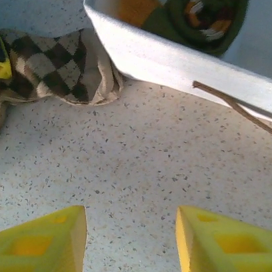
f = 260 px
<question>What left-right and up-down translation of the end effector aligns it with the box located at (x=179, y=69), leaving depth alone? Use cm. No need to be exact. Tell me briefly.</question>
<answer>Approximately 3 cm to the right and 3 cm up.</answer>
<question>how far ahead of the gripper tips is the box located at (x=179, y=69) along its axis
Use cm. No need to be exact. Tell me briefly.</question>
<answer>Around 10 cm forward.</answer>
